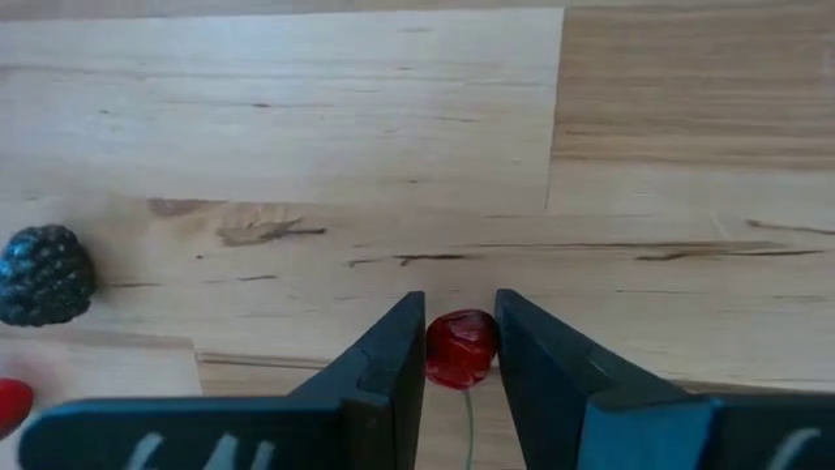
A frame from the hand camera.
Lining the jaws up with the cherry located at 459,346 requires a translation of 0.3 cm left and 0.4 cm down.
